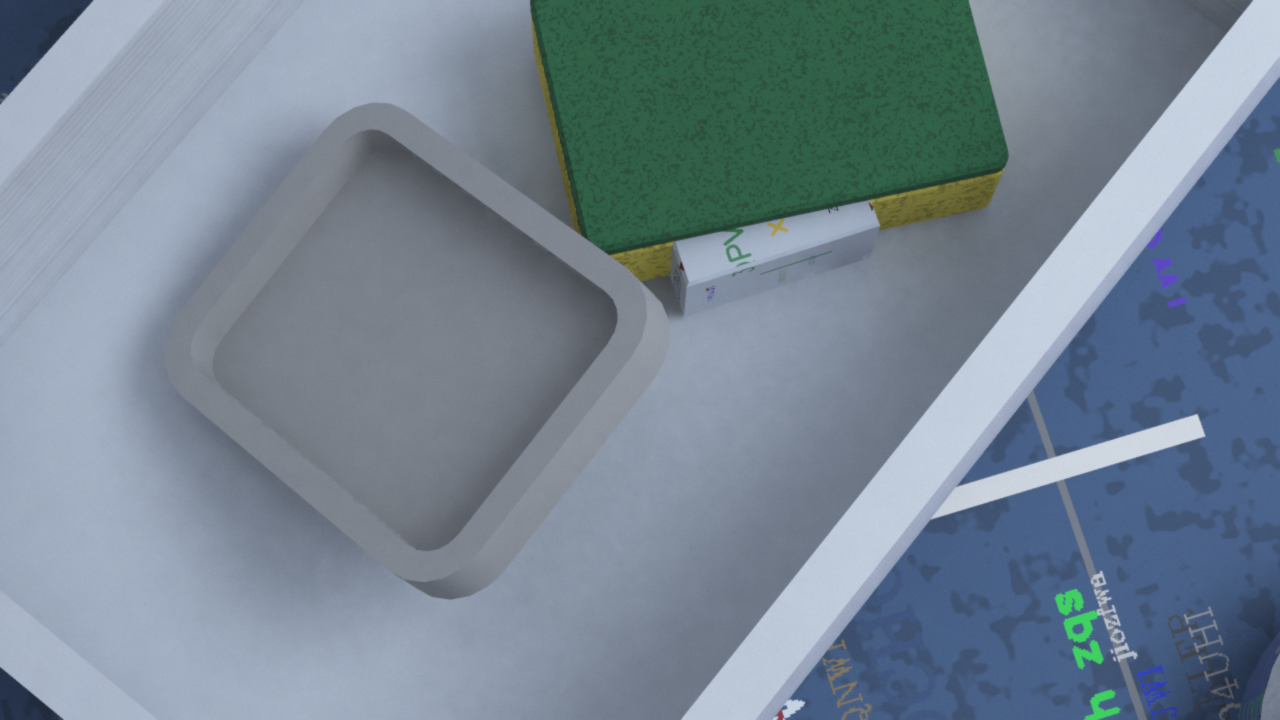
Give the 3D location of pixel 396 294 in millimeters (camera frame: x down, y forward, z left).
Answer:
(-14, 668, 54)

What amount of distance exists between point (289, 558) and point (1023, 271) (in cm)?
17.9

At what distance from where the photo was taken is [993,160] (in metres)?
0.664

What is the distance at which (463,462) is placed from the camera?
0.645 m

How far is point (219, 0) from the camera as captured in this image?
0.659m

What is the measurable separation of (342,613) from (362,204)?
92mm

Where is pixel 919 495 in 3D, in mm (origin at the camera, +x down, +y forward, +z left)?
(27, 608, -56)

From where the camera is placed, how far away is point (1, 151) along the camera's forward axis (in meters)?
0.623

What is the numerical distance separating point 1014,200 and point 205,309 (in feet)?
0.610

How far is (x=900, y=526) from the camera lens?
0.606 meters

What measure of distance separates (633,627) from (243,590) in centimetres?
8.7

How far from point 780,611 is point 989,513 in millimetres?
97

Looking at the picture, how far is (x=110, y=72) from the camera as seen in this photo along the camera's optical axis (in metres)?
0.633

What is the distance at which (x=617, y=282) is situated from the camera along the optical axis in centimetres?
63.5

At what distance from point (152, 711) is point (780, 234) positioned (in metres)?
0.174

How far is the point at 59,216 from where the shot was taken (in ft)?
2.177

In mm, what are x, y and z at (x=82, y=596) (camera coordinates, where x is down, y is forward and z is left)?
(53, 674, 124)

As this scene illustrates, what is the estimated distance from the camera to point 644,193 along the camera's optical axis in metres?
0.661
